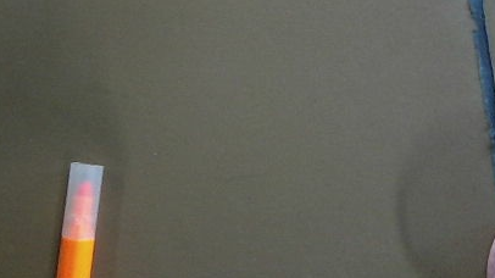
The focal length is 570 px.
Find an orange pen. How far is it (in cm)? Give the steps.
Location: (78, 234)
Endpoints: (57, 265), (90, 269)
Span in the image = sqrt((90 - 57)**2 + (269 - 265)**2) = 33 px
Real span ~ 1.6 cm
Distance = focal length * real span / span in the image = 570 * 1.6 / 33 = 27.6 cm
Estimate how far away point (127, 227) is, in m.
0.284
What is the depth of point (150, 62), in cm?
29.4
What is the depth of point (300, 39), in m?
0.304
